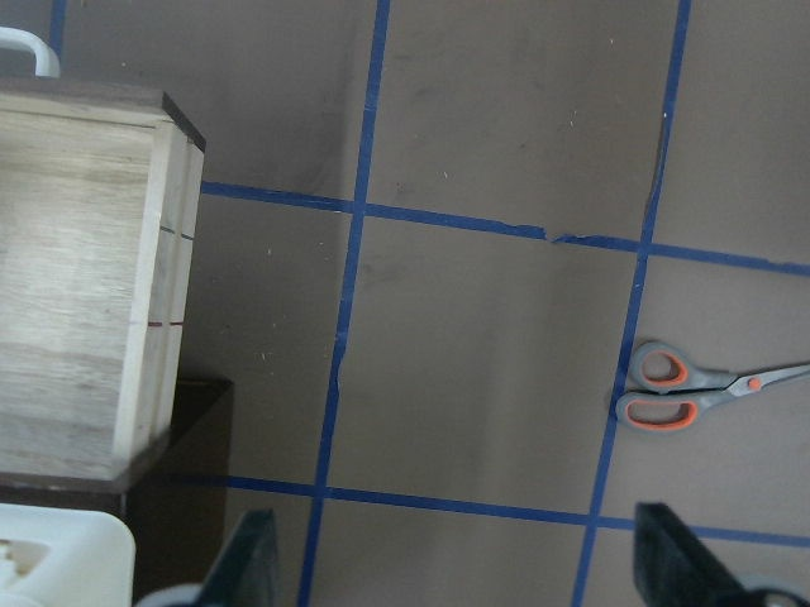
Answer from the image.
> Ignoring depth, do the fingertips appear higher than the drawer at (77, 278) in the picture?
no
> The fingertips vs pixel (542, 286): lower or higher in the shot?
lower
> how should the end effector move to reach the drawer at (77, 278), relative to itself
left 0.211 meters, up 0.054 meters, forward 0.195 meters
